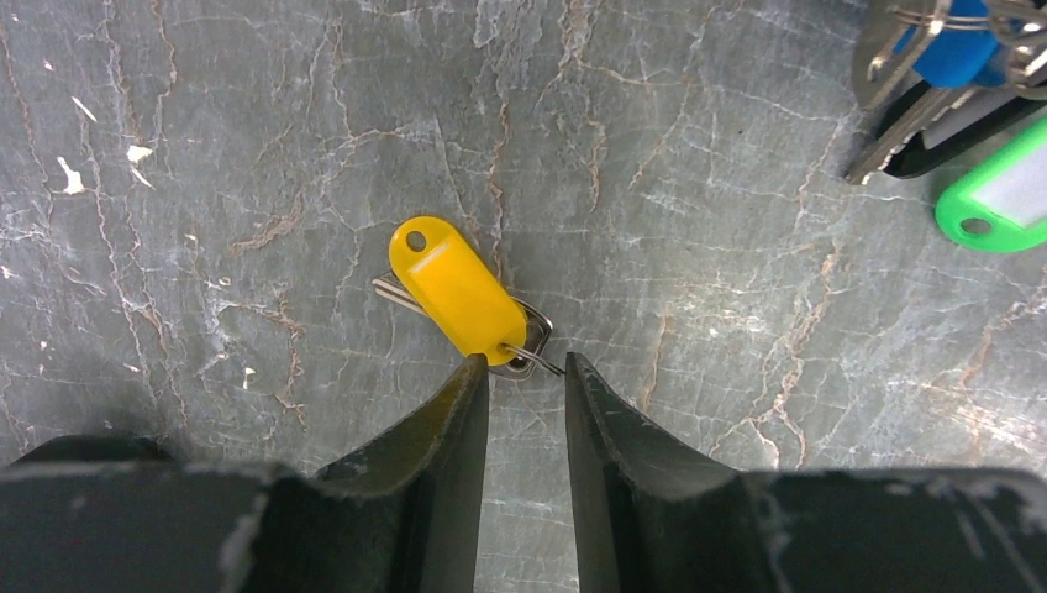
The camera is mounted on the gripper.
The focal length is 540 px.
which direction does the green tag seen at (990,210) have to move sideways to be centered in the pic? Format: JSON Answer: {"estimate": "left"}
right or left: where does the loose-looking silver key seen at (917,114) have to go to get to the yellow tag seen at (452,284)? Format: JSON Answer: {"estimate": "left"}
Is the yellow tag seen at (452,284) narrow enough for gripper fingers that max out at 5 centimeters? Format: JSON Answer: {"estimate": true}
